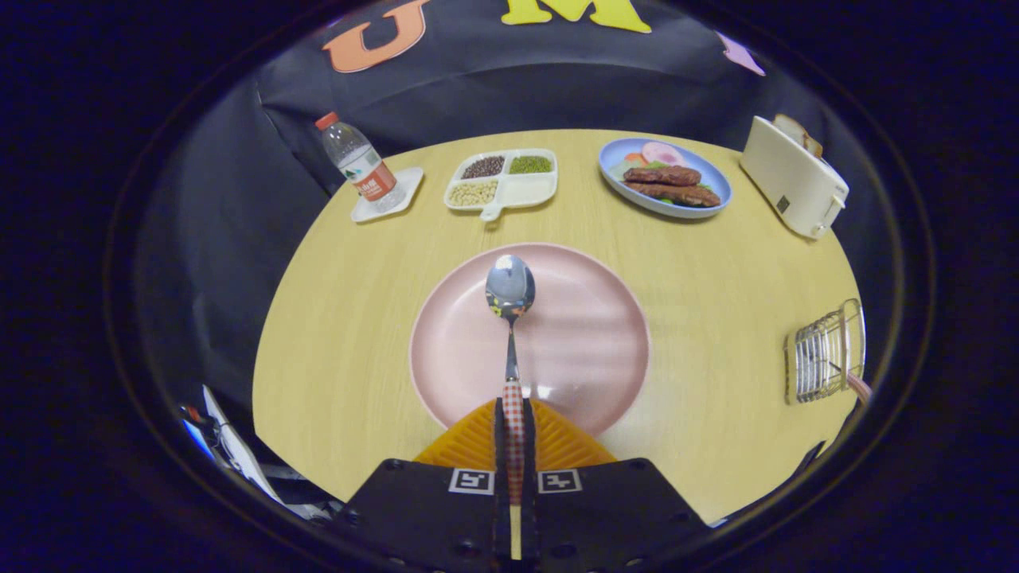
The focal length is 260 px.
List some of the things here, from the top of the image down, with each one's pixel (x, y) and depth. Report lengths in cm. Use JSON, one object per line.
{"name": "plastic water bottle", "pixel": [345, 145], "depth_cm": 24.3}
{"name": "blue plate", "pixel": [614, 152], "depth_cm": 33.6}
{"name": "brown sausage", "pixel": [676, 176], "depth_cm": 25.7}
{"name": "white divided tray", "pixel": [521, 190], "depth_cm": 32.8}
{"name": "brown sausage", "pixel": [701, 196], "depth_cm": 24.1}
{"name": "pink plate", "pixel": [583, 342], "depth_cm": 21.9}

